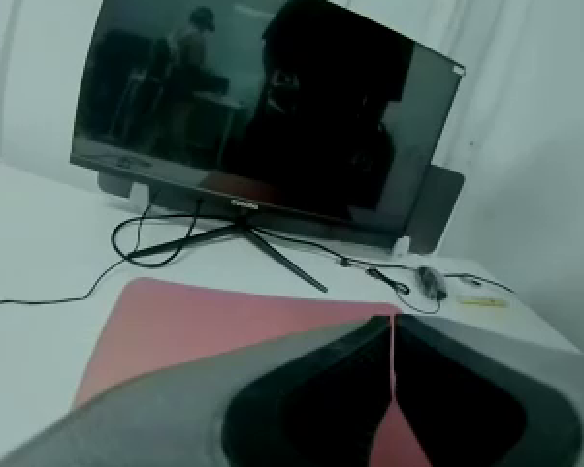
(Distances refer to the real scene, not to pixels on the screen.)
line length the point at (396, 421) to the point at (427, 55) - 56.3 cm
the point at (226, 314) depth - 44.3 cm
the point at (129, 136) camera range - 46.4 cm
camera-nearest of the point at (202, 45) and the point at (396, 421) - the point at (396, 421)
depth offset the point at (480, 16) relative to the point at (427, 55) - 13.9 cm
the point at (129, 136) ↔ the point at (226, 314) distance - 31.2 cm
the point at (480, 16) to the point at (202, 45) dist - 73.0 cm
